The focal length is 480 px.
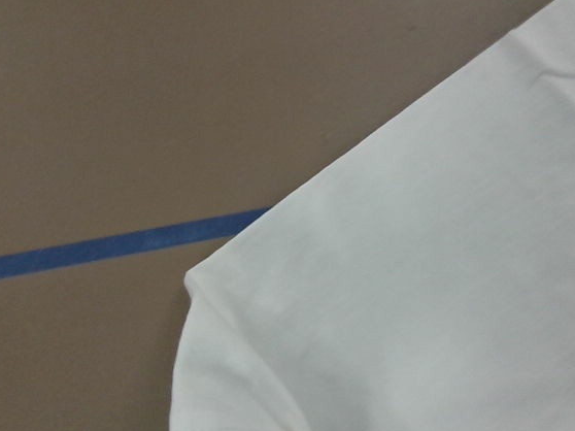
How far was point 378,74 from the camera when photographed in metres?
0.26

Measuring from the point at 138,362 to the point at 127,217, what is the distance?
71 mm

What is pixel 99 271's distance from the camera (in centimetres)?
23.3

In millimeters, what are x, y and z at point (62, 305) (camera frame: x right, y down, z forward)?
(-110, 44, 229)

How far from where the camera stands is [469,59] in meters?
0.26

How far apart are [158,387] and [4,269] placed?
3.75 inches

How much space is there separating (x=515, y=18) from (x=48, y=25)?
0.26m

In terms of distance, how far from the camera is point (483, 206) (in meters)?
0.25

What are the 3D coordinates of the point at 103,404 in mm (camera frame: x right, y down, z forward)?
(-87, 90, 223)

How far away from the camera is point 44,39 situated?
25.3 cm

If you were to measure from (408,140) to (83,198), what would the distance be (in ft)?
0.56

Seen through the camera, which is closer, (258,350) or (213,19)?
(258,350)

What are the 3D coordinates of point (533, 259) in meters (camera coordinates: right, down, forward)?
(0.124, 0.022, 0.247)

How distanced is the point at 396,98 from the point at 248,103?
7.8 cm

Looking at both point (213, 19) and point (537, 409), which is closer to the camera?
point (537, 409)

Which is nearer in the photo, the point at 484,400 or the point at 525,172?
the point at 484,400

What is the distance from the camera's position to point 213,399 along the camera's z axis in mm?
211

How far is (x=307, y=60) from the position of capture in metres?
0.26

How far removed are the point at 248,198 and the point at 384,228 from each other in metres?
0.07

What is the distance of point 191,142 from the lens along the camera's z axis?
0.25 metres

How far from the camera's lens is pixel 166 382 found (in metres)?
0.23
